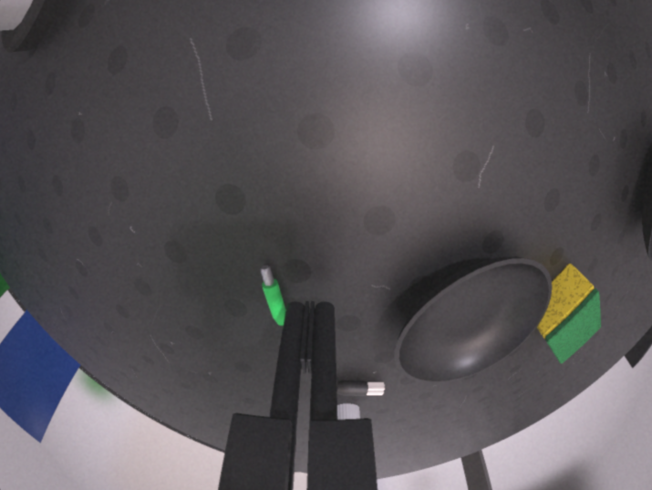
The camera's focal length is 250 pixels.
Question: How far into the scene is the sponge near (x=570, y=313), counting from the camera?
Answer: 0.119 m.

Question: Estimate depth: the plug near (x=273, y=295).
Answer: 0.136 m.

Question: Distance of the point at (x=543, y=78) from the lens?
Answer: 0.078 m.

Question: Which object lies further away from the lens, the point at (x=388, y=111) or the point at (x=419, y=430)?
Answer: The point at (x=419, y=430).

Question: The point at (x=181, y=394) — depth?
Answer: 0.237 m.

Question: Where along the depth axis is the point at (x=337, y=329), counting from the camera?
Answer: 0.163 m.

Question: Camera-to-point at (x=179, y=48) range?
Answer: 0.077 m.

